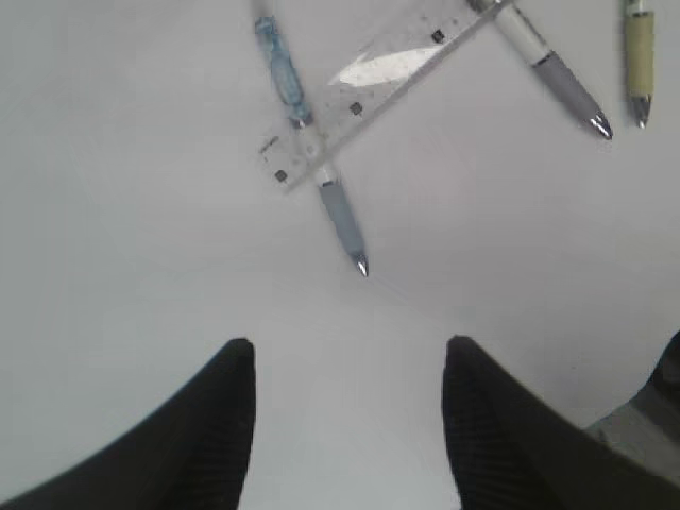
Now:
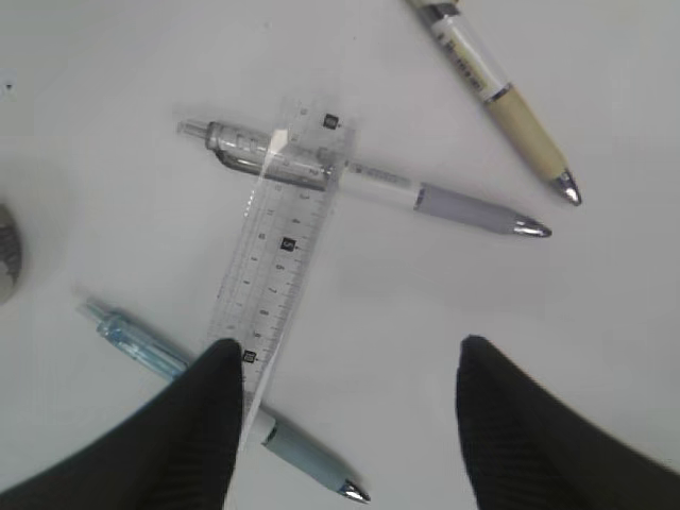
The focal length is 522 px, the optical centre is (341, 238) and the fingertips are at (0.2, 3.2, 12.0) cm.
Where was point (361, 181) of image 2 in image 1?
[514, 21]
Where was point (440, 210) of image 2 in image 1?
[552, 78]
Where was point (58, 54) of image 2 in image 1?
out of view
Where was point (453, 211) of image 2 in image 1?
[561, 82]
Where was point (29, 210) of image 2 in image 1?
out of view
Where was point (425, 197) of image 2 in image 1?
[548, 61]
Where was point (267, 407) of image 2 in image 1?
[334, 165]
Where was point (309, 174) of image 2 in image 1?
out of view
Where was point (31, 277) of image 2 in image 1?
out of view
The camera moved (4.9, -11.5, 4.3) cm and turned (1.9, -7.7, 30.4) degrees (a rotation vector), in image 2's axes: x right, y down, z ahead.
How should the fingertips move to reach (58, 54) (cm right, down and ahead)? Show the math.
Same point in image 1: out of view, so can't triangulate
Estimated depth: about 19.7 cm
Right of the camera: about -10.5 cm
Down from the camera: about -6.9 cm
Offset = (right, down, depth) - fingertips = (-10.5, -6.9, 19.7) - (0.2, 3.2, 12.0) = (-10.7, -10.1, 7.7) cm
Would the fingertips close on that exact spot? no
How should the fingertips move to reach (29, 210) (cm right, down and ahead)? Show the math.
Same point in image 1: out of view, so can't triangulate
Estimated depth: about 21.0 cm
Right of the camera: about -12.4 cm
Down from the camera: about -1.1 cm
Offset = (right, down, depth) - fingertips = (-12.4, -1.1, 21.0) - (0.2, 3.2, 12.0) = (-12.6, -4.3, 9.0) cm
Would the fingertips close on that exact spot? no
